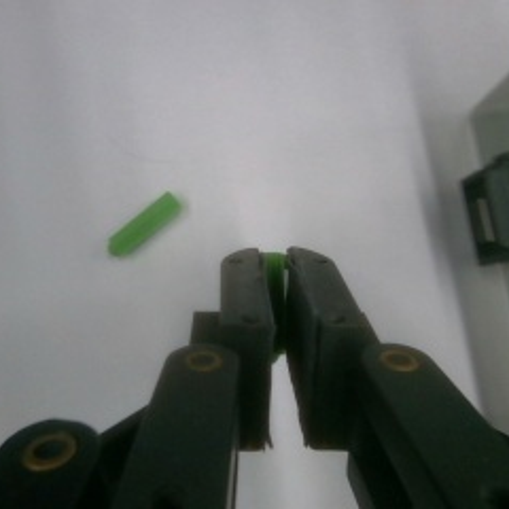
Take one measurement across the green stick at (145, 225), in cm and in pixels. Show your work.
Physical size ≈ 2.7 cm
Endpoints: (111, 253), (181, 197)
Size in the image = sqrt((181 - 111)^2 + (253 - 197)^2) = 90 px
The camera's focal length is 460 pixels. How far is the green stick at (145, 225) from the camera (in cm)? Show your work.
Distance = focal length * physical size / size in the image = 460 * 2.7 / 90 = 13.8 cm
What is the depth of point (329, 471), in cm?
13.2
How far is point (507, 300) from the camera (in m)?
0.137
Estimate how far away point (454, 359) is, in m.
0.136
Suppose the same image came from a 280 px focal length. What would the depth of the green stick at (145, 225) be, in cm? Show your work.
Distance = focal length * physical size / size in the image = 280 * 2.7 / 90 = 8.4 cm
